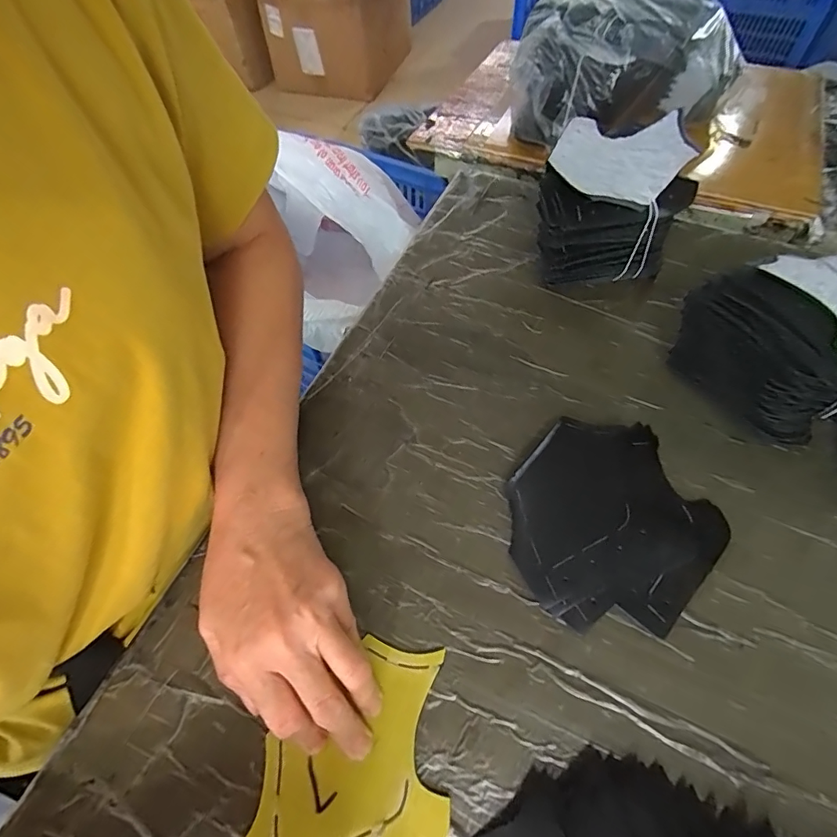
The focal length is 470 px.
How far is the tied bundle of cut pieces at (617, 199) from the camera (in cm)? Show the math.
Edge pixels: (592, 119), (592, 283)
Physical span ≈ 14.7 cm
Span in pixels = 283 − 119 = 164 px
Depth = focal length × physical span / span in pixels = 470 × 14.7 / 164 = 42.1 cm
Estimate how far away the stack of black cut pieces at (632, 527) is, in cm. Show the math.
Edge pixels: (510, 527), (729, 527)
Physical span ≈ 15.5 cm
Span in pixels = 729 − 510 = 219 px
Depth = focal length × physical span / span in pixels = 470 × 15.5 / 219 = 33.3 cm
